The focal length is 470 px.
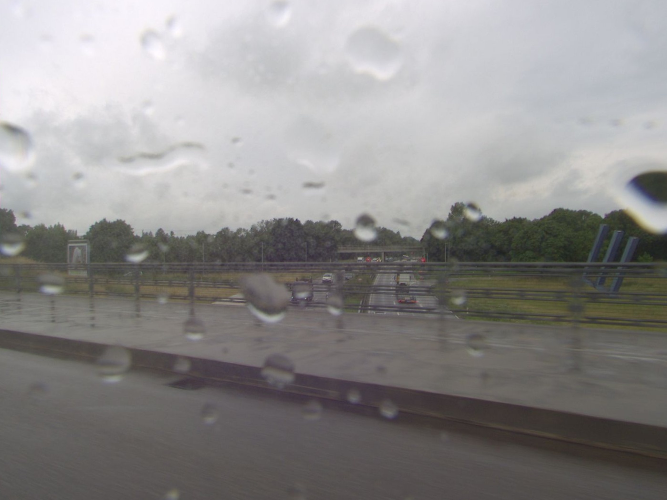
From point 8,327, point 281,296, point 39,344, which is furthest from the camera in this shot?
point 281,296

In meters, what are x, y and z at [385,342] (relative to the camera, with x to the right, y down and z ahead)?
(0.76, 1.33, 7.02)

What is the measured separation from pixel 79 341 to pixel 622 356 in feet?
25.6

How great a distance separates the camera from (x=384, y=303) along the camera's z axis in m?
9.71

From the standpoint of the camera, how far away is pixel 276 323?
29.1 feet

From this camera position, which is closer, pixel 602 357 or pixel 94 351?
pixel 602 357

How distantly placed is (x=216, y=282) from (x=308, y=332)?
183 inches

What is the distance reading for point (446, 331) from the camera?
342 inches

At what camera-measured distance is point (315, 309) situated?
1060 centimetres

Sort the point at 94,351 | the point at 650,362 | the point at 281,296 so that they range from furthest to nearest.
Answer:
1. the point at 281,296
2. the point at 94,351
3. the point at 650,362

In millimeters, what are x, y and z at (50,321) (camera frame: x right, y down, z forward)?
(-5774, 1404, 9016)

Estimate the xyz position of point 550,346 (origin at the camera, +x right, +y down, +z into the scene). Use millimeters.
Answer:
(2971, 1286, 6766)

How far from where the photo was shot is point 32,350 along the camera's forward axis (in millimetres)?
7494

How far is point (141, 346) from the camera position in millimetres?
6636

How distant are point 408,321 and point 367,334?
1.56 meters

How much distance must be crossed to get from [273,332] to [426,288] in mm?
3228

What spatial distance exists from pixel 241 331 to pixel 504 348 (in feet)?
13.5

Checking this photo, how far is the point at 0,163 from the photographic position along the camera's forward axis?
45.4m

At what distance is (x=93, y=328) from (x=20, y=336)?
1287 mm

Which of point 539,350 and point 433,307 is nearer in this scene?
point 539,350

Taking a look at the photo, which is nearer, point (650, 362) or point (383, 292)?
point (650, 362)

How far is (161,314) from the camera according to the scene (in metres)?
9.92

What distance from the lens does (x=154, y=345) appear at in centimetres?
674
